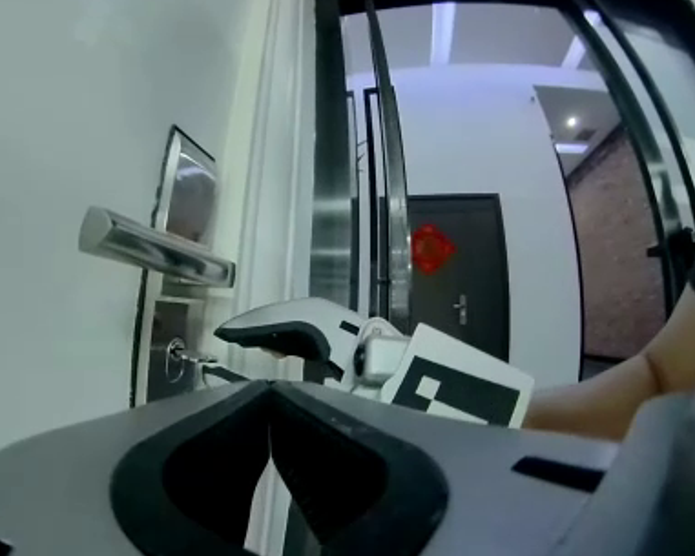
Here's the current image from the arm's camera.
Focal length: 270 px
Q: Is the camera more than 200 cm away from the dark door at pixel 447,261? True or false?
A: True
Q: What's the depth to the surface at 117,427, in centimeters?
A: 5.6 cm or so.
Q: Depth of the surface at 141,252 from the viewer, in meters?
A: The depth is 0.105 m.
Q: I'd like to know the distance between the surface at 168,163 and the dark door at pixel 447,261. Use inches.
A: Approximately 131.0 in.
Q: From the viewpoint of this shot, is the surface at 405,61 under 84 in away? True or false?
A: False
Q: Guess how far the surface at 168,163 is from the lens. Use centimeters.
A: It's about 18.9 cm away.
